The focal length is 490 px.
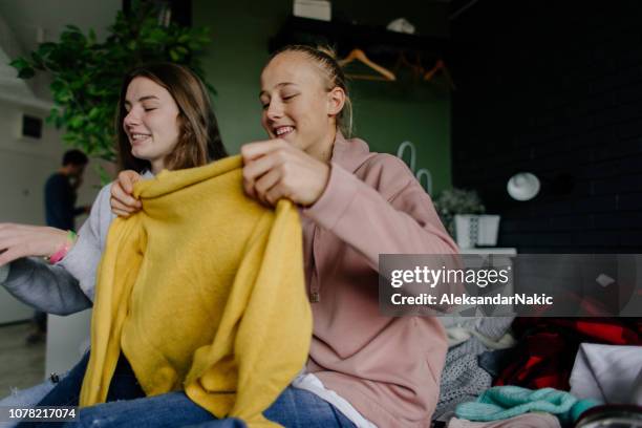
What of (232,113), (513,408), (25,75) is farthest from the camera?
(232,113)

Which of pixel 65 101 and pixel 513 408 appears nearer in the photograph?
pixel 513 408

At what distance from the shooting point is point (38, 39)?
105 inches

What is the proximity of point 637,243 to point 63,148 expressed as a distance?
595 centimetres

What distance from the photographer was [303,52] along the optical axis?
3.55 ft

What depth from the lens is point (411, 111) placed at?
146 inches

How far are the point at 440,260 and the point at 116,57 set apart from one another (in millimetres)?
2405

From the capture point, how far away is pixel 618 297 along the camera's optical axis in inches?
79.2

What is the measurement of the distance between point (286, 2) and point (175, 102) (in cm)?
245

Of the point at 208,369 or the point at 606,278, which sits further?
the point at 606,278

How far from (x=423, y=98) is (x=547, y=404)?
2906mm

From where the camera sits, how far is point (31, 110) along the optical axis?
3.38 metres

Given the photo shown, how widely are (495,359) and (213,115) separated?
134 cm

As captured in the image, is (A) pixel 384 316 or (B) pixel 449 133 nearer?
(A) pixel 384 316

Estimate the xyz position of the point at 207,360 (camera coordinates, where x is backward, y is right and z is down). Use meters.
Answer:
(-0.70, -0.16, 0.21)

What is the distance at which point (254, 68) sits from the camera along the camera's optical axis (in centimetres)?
334

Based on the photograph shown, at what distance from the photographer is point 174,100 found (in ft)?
4.26

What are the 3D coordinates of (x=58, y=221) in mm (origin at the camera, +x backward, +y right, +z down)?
(-4188, -2261, 68)

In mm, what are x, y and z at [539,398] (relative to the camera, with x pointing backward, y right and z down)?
(-1264, 568, 478)

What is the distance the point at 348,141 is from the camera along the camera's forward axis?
1050 mm

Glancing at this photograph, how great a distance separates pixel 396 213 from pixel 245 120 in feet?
9.15

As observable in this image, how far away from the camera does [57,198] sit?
13.9 feet

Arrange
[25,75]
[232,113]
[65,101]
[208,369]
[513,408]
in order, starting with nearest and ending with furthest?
[208,369] → [513,408] → [25,75] → [65,101] → [232,113]
